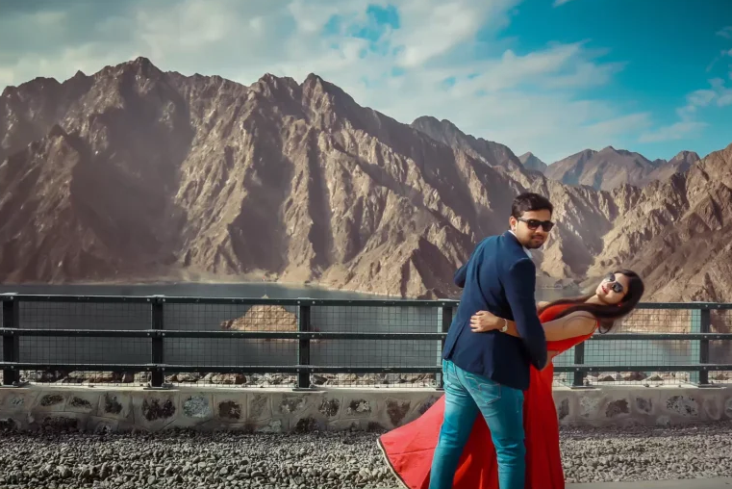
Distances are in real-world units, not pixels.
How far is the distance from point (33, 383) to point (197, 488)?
273cm

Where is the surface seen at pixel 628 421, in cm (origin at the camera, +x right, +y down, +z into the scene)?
(267, 180, 678)

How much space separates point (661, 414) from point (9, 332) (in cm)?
659

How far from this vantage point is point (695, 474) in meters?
5.26

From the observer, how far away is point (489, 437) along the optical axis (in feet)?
12.3

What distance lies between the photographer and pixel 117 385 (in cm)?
612

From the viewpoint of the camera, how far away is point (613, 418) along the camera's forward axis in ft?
22.2

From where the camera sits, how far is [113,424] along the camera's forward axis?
19.3 ft

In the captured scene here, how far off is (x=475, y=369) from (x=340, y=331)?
3.53m

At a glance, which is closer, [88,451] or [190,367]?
[88,451]

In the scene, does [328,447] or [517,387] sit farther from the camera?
[328,447]

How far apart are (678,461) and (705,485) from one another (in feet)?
2.31

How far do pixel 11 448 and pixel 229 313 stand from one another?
239 ft

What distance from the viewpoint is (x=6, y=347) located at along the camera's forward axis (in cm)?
606

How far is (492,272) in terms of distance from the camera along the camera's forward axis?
131 inches

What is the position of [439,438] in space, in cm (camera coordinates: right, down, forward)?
(42, 113, 379)

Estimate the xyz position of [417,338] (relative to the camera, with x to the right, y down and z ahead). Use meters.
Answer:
(0.50, 0.92, 6.37)

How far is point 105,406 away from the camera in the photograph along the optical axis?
5.90 meters

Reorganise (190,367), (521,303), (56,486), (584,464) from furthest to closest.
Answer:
(190,367) → (584,464) → (56,486) → (521,303)

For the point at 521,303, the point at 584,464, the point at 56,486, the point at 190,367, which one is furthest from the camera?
the point at 190,367

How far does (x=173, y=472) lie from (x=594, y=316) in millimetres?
3236

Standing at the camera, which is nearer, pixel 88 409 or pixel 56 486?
pixel 56 486

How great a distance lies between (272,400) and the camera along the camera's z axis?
6098 millimetres
